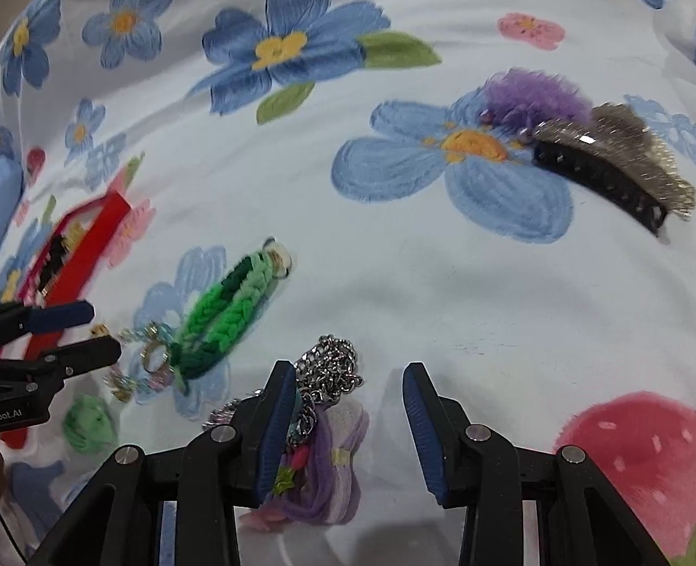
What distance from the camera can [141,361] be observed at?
7.05 inches

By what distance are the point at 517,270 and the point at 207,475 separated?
0.443ft

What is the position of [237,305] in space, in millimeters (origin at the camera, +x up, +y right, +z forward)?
(-12, -56, 163)

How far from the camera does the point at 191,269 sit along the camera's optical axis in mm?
202

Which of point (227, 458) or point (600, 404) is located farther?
point (600, 404)

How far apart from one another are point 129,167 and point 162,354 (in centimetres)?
30.8

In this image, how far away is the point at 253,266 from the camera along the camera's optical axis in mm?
169

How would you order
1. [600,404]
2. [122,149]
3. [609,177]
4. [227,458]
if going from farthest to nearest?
[122,149], [609,177], [600,404], [227,458]

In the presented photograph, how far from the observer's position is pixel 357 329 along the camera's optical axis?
0.476 ft

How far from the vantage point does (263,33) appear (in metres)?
0.361

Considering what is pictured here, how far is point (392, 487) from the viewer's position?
0.333 ft

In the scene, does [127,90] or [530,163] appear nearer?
[530,163]

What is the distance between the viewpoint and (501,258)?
0.448ft

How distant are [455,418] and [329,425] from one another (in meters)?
0.054

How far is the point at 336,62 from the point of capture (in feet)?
0.972

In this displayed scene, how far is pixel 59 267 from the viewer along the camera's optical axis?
0.986 ft

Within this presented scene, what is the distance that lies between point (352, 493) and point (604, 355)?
0.111 metres

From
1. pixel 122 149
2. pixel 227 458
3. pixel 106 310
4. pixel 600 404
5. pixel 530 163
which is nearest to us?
pixel 227 458

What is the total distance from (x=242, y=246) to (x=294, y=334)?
0.243 ft

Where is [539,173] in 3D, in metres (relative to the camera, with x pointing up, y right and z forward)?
(0.058, 0.103, 0.151)

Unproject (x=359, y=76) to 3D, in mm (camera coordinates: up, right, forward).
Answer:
(197, 11, 276)

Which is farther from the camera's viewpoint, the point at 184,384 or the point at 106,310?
the point at 106,310

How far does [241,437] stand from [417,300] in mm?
93
